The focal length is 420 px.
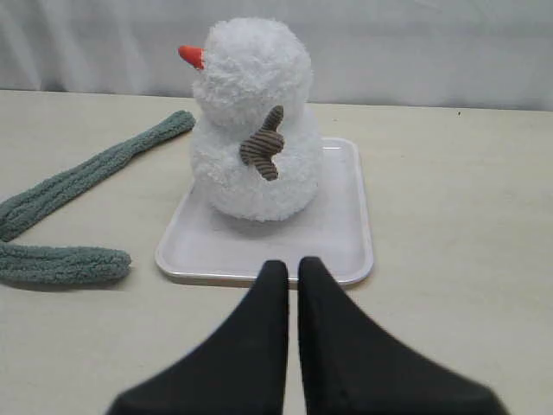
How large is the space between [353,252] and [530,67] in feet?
1.432

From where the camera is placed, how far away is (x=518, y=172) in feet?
1.664

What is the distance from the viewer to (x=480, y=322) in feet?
1.083

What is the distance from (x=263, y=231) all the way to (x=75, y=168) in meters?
0.261

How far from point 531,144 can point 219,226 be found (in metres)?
0.424

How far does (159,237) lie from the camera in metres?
0.425

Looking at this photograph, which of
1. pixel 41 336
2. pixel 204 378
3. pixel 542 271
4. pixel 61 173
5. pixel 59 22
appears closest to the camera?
pixel 204 378

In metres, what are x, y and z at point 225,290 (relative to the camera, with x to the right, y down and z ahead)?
(-0.042, 0.085, 0.364)

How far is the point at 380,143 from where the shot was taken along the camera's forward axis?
22.68 inches

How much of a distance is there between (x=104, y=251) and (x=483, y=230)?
0.359m

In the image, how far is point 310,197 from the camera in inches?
16.56

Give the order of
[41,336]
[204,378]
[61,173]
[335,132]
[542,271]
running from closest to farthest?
[204,378]
[41,336]
[542,271]
[61,173]
[335,132]

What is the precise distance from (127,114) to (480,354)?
0.580 meters

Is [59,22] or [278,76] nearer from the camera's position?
[278,76]

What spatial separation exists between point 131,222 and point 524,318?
36.5 cm

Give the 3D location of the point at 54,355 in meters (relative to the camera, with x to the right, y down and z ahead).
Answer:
(-0.162, 0.121, 0.315)

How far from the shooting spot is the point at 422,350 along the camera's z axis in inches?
12.25

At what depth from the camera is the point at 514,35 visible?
59.8cm

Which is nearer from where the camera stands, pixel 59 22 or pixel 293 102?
pixel 293 102

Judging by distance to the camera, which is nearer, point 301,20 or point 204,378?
point 204,378

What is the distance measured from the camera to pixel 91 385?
29.5cm

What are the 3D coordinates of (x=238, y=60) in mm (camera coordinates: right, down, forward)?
(-30, -105, 347)

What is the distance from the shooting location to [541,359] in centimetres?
30.3
